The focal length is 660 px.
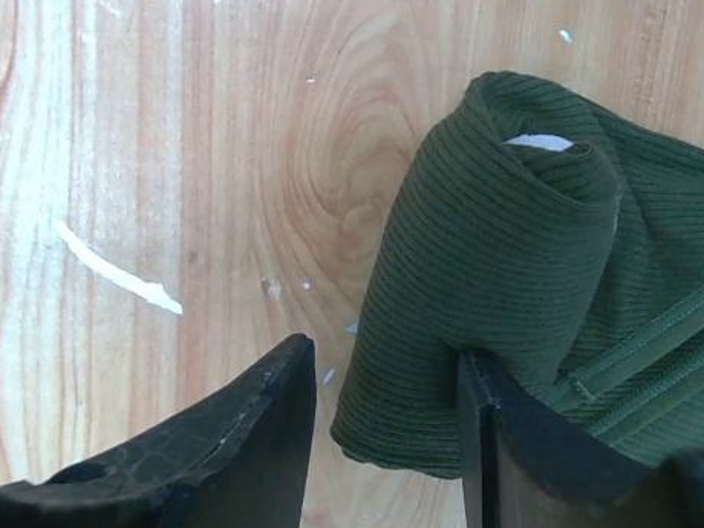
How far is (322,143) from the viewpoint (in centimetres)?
15.1

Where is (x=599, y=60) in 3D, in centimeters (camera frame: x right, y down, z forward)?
(5.8, -4.8, 15.0)

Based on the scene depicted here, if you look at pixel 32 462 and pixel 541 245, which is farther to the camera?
pixel 32 462

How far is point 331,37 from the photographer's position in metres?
0.145

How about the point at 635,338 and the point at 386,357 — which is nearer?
the point at 386,357

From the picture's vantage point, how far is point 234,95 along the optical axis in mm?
147

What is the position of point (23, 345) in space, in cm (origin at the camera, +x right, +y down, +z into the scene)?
(-7.6, 1.9, 16.0)

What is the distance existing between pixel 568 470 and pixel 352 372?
0.082 m

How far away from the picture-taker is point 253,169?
0.152 m

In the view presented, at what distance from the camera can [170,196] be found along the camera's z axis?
0.152 meters

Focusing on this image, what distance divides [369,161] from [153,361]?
7.1 centimetres

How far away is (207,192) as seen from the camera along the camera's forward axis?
15.2 centimetres

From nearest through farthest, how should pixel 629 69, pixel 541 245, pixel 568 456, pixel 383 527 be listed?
pixel 568 456 < pixel 541 245 < pixel 629 69 < pixel 383 527

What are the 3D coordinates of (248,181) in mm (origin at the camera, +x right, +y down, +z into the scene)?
(-23, -19, 153)

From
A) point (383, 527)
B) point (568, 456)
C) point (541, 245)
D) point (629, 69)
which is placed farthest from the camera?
point (383, 527)

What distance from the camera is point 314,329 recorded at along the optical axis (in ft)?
0.540

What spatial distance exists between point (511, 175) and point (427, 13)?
0.147ft

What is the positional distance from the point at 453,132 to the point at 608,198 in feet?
0.116

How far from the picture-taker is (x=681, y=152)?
15.5cm

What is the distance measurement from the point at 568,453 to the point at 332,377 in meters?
0.096

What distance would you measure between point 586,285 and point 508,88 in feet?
0.157

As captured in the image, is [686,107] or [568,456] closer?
[568,456]

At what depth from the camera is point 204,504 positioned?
7.3 cm
